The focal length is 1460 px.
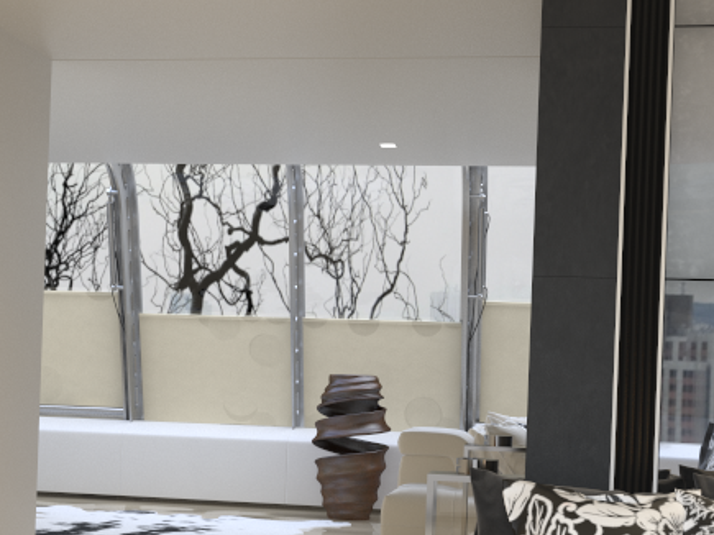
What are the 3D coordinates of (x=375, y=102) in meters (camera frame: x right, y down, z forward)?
(0.10, -1.01, 9.06)

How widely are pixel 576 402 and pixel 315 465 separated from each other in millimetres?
7904

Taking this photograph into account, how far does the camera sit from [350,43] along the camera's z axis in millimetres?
7497

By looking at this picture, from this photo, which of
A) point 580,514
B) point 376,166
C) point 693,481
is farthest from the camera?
point 376,166

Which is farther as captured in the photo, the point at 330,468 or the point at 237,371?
the point at 237,371

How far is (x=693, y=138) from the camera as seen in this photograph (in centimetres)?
517

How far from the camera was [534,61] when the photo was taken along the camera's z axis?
25.7ft

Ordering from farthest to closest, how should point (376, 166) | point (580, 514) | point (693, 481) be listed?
point (376, 166) > point (693, 481) > point (580, 514)

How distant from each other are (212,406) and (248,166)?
229cm

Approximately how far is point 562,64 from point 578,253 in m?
0.67

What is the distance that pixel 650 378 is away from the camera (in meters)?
5.14

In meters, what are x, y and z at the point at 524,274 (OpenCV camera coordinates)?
(1.46, 0.07, 12.93)

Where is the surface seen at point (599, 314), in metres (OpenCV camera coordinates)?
(0.85, 0.17, 5.17)

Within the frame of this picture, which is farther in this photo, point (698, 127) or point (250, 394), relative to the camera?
point (250, 394)

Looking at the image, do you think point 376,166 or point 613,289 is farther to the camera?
point 376,166

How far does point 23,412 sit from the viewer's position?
25.2 ft

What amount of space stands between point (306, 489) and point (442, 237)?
2.54 meters

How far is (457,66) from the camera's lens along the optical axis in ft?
26.2

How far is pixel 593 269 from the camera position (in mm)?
5181

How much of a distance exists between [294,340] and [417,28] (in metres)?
6.25

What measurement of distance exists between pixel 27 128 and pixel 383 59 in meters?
1.92

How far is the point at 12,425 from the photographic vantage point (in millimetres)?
7499

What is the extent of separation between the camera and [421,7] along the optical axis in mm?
6752
